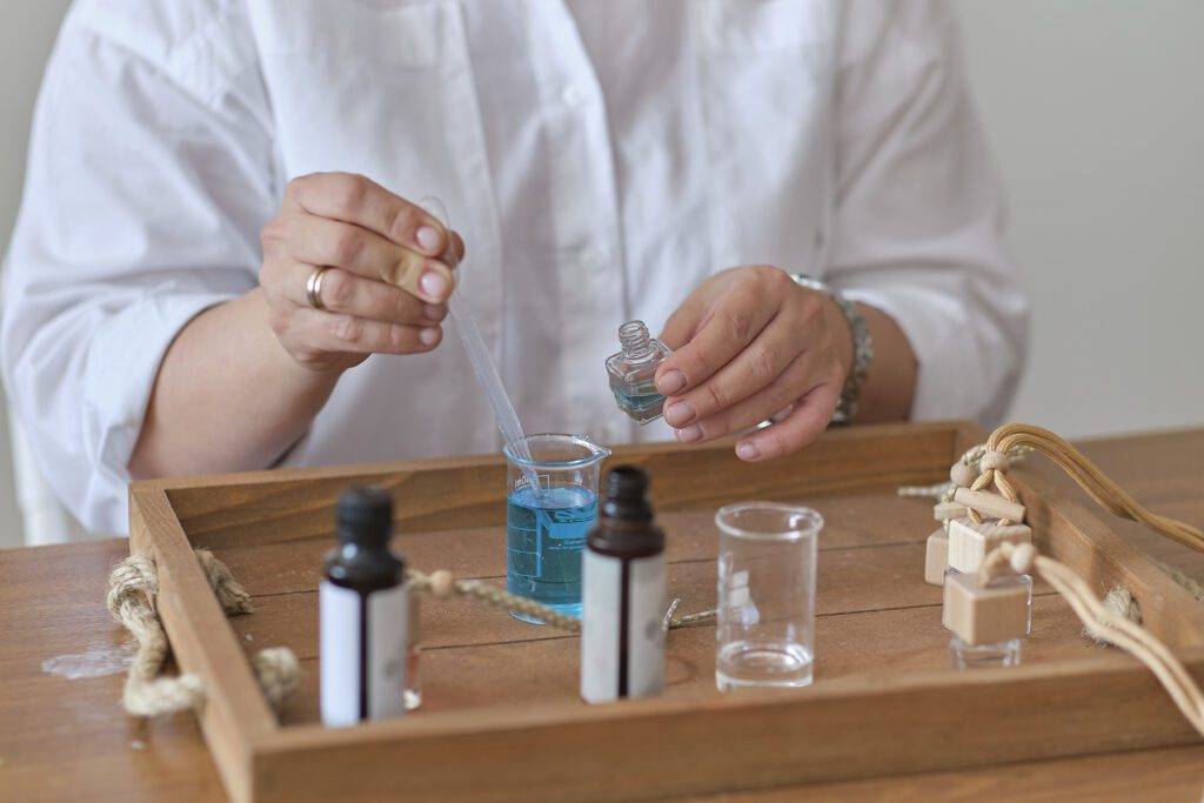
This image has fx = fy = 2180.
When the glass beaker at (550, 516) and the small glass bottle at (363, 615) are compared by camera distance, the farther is the glass beaker.
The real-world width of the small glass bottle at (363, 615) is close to 2.9 centimetres.
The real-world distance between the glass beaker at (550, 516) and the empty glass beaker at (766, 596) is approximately 10.0 centimetres.
